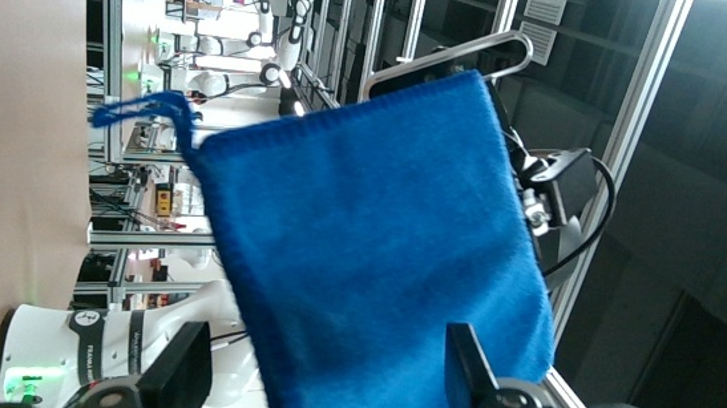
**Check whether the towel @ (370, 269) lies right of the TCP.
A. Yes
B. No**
A.

